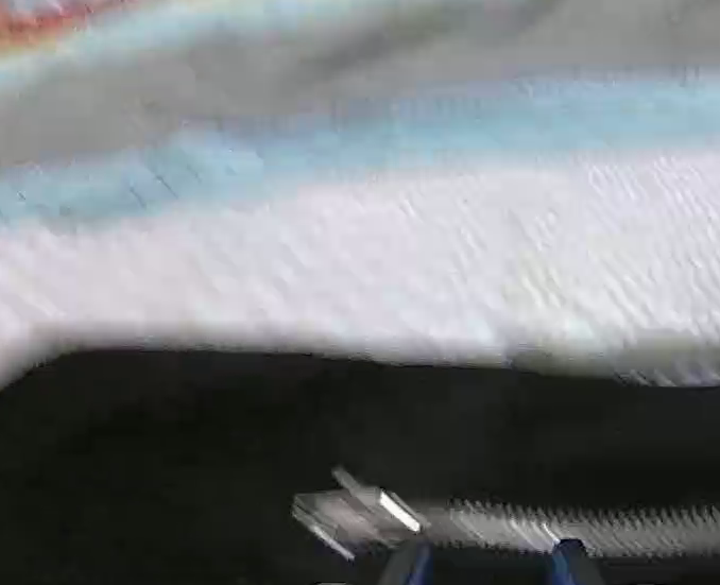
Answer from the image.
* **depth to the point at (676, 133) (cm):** 48.6
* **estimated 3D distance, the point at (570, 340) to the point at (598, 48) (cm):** 34.9
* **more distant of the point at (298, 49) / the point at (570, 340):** point at (298, 49)
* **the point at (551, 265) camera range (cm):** 35.6
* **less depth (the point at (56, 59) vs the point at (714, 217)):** point at (714, 217)
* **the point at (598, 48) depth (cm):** 56.1
